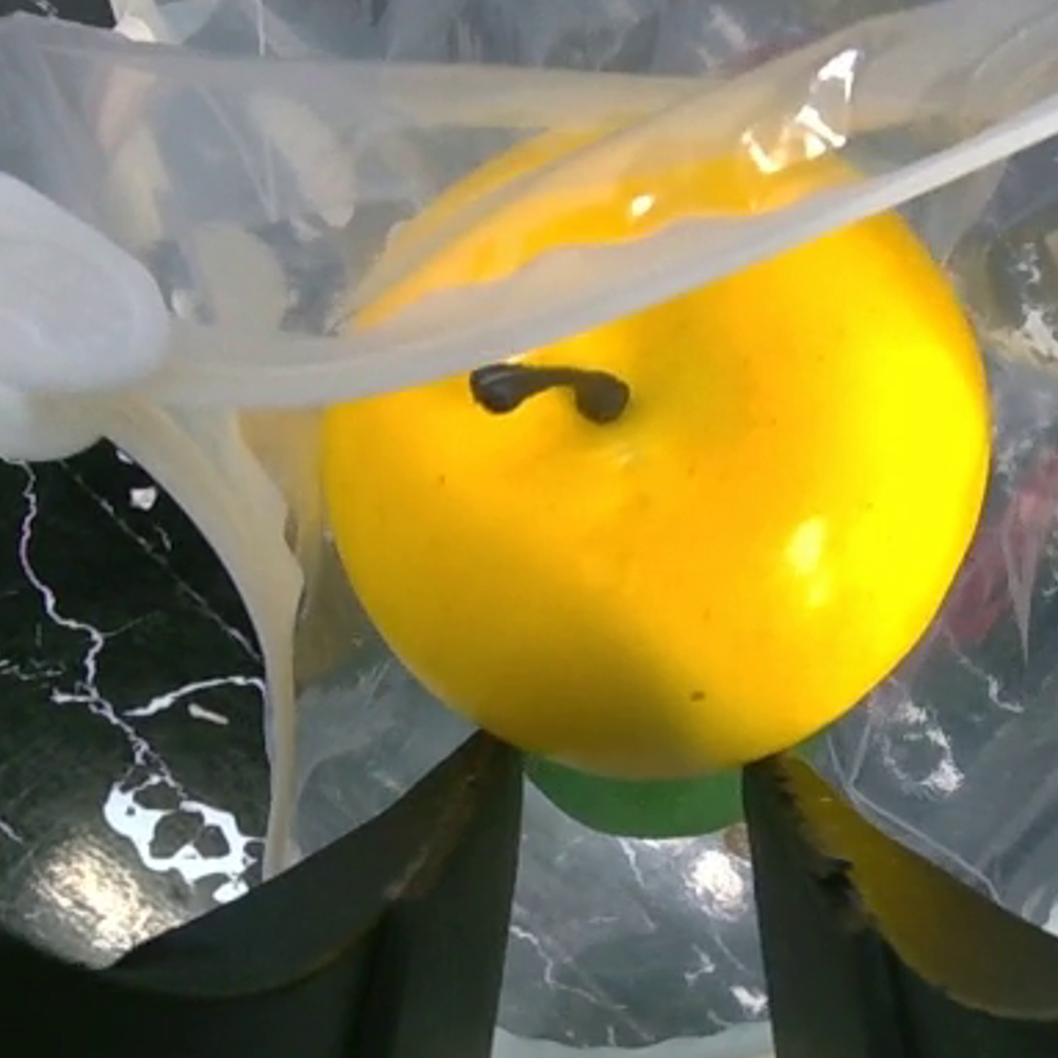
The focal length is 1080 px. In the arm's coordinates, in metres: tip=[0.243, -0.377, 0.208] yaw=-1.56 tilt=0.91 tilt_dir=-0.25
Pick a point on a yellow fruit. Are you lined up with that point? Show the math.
Yellow fruit: pixel (658, 570)
Spot straight below the gripper: (633, 763)
Gap right in the image ~ -0.009 m (measured parallel to the ground, though from here the point appears right of the landing spot)
Gap up in the image ~ 0.025 m
Image right, in the arm's axes = (cos(yaw), sin(yaw)) = (cos(-1.56), sin(-1.56)) = (0.011, -1.000)
Image up, in the arm's axes = (-sin(yaw), cos(yaw)) = (1.000, 0.011)
Move = gap right * image right + gap up * image up = -0.009 * (0.011, -1.000) + 0.025 * (1.000, 0.011) = (0.025, 0.009) m
New position = tip + move = (0.243, -0.377) + (0.025, 0.009) = (0.268, -0.368) m
Length of the move = sqrt(0.025**2 + 0.009**2) = 0.027 m
Lined up (within 0.02 m)? 0.027 >= 0.02, so no
